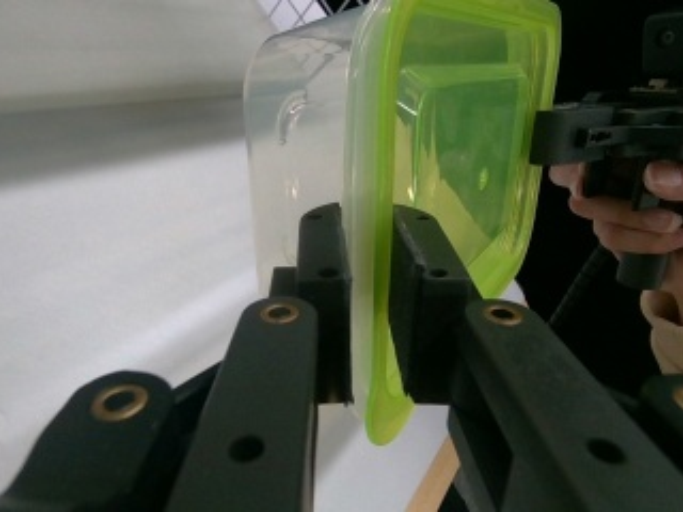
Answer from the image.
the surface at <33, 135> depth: 0.230 metres.
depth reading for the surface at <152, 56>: 0.301 metres.
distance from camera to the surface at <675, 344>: 0.319 metres.
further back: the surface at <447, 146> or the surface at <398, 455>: The surface at <398, 455>.
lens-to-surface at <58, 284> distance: 0.206 metres.
